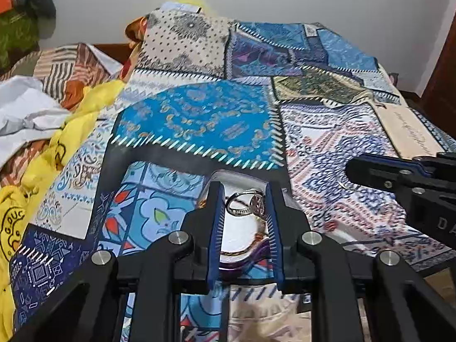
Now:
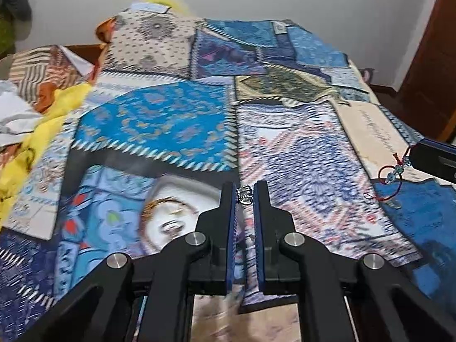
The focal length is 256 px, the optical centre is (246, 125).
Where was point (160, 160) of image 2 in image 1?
[208, 157]
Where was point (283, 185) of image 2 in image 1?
[333, 184]
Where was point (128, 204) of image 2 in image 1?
[176, 201]
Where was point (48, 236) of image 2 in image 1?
[83, 235]
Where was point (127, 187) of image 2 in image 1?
[173, 184]
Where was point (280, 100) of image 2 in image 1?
[320, 101]
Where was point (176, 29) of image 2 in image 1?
[210, 29]
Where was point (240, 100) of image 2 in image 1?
[281, 100]
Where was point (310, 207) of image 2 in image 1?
[362, 204]
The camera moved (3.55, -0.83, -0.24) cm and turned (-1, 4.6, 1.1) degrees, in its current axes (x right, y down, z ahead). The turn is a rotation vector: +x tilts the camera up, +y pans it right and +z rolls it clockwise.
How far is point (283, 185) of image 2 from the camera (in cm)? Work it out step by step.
Same point in image 1: (333, 184)
Lens distortion: too large to triangulate
Estimated depth ≈ 28.1 cm
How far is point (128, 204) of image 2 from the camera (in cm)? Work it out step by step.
Same point in image 1: (176, 201)
Lens distortion: too large to triangulate
Estimated depth ≈ 24.1 cm
